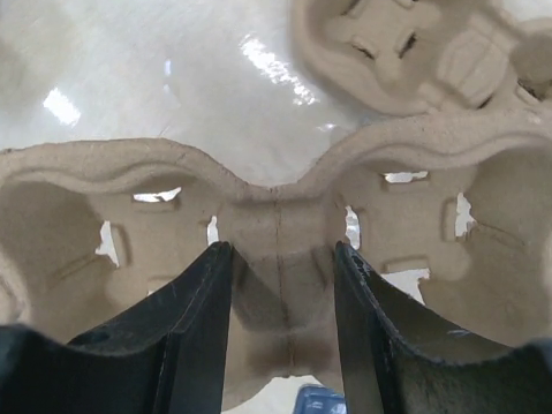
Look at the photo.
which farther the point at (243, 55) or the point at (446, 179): point at (243, 55)
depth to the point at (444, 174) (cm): 18
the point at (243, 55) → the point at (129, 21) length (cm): 8
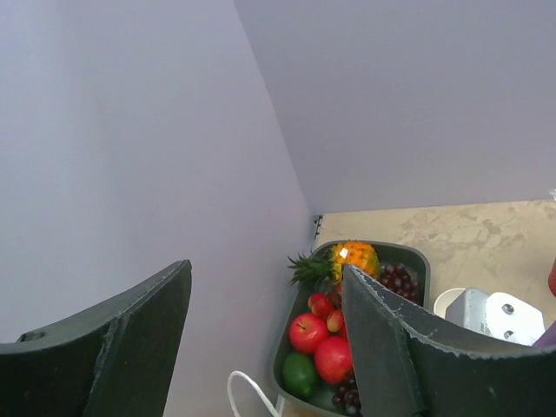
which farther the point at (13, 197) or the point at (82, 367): point at (13, 197)
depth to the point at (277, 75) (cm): 70
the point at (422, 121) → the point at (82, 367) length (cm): 74
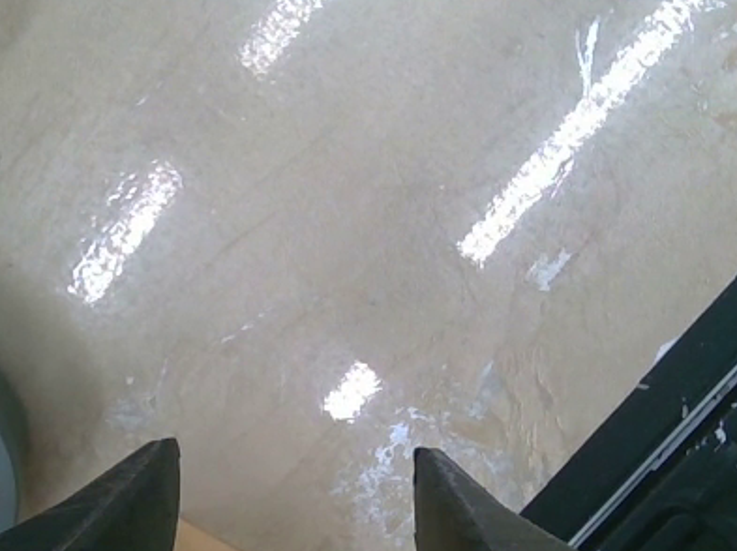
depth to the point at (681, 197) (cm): 33
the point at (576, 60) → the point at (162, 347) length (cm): 22
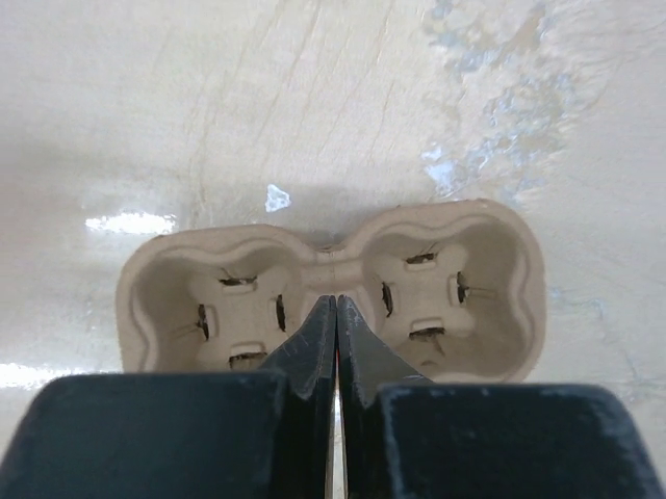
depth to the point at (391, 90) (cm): 27
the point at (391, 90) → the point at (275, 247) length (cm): 14
